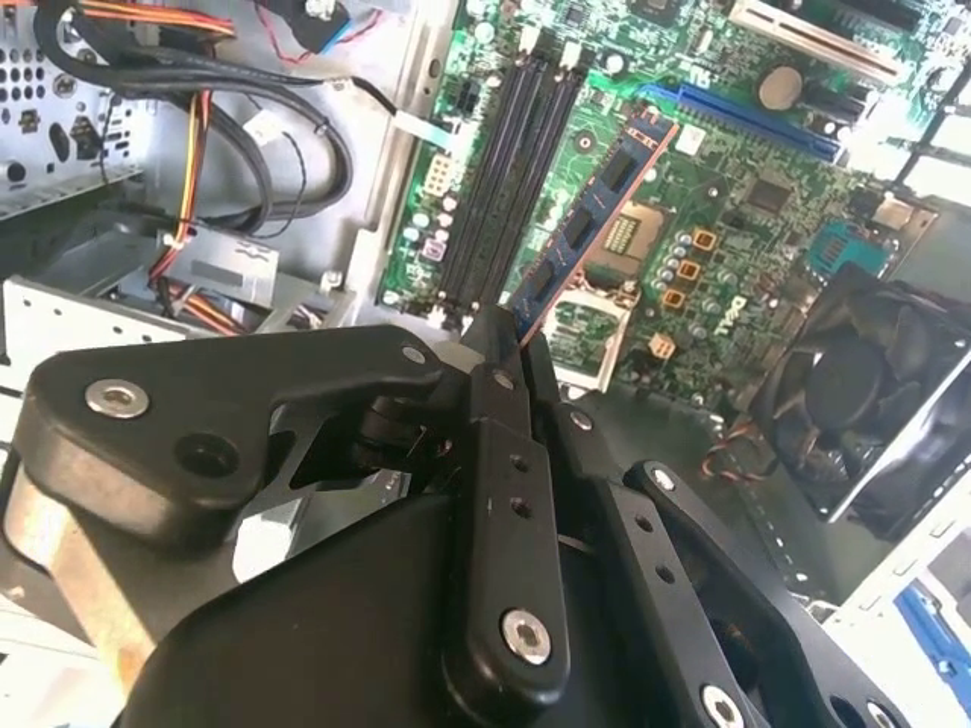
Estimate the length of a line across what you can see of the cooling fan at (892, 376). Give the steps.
Real size ≈ 9.8 cm
Edge pixels: (811, 502), (943, 300)
Size in pixels = √((943 − 811)² + (502 − 300)²) = 241 px
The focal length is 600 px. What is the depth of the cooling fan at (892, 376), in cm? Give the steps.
Depth = focal length × real size ÷ size in pixels = 600 × 9.8 ÷ 241 = 24.4 cm
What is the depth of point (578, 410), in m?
0.123
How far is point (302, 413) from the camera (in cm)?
8.9
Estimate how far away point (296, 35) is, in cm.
25.6
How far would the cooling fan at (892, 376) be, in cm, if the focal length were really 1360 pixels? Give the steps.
Depth = focal length × real size ÷ size in pixels = 1360 × 9.8 ÷ 241 = 55.3 cm
